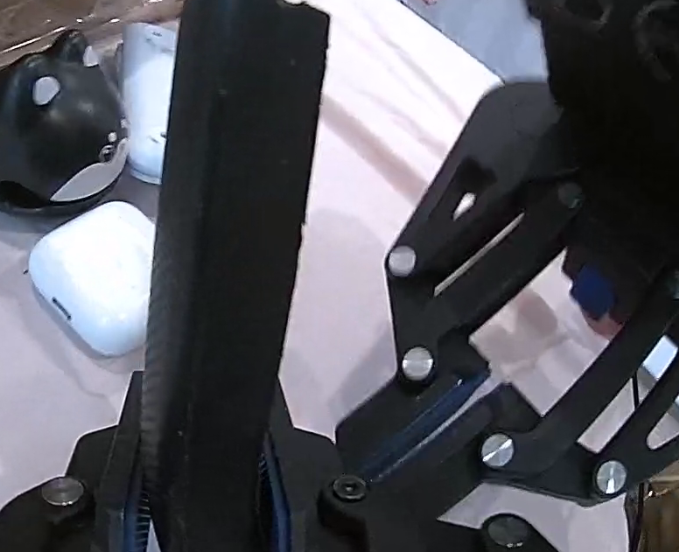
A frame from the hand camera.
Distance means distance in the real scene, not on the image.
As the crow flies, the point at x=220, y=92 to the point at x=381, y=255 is twenty-two centimetres.
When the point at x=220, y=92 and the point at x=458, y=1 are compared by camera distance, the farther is the point at x=458, y=1.
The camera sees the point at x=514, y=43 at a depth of one hundred seventy-two centimetres.
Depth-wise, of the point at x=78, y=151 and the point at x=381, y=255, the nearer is the point at x=78, y=151.
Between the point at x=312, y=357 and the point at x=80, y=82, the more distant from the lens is the point at x=312, y=357.
